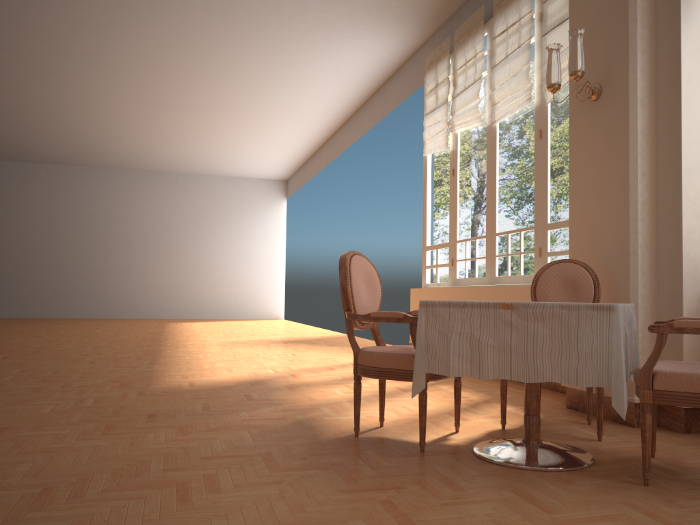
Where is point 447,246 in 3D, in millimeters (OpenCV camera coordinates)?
(1093, -263, 6803)

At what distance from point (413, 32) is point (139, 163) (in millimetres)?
10091

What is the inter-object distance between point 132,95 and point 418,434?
8.98m

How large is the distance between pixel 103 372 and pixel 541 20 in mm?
4807

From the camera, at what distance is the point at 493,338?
7.89ft

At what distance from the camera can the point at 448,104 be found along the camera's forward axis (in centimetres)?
678

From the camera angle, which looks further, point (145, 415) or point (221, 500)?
point (145, 415)

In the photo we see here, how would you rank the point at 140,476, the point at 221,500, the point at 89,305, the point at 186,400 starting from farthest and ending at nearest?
the point at 89,305 → the point at 186,400 → the point at 140,476 → the point at 221,500

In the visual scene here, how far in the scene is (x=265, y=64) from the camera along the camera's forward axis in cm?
872

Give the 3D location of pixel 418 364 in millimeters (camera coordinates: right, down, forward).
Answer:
(285, 397, 2539)

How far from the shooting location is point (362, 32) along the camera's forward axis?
24.9ft

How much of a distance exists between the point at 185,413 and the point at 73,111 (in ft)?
31.0

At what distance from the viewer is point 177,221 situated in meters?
16.6

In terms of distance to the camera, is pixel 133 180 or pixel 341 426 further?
pixel 133 180

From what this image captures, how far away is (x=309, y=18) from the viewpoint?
725 centimetres

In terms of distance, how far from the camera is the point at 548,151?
500cm

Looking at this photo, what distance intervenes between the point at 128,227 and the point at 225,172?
296 centimetres

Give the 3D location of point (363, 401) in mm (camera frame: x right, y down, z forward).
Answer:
(88, 867, 3988)

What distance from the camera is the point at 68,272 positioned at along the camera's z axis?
15768mm

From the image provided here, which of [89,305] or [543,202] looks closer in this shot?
[543,202]

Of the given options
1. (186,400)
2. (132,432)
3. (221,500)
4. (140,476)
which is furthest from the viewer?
(186,400)

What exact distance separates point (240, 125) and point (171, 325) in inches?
183

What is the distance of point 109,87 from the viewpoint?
9784mm
